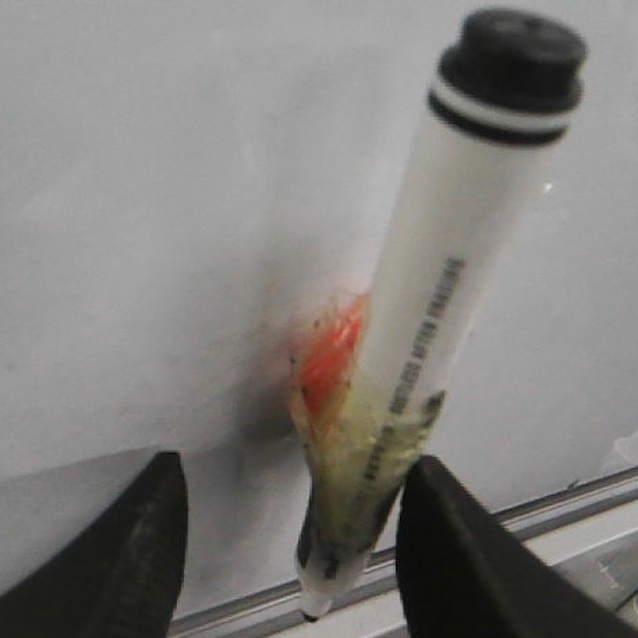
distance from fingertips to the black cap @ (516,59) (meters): 0.079
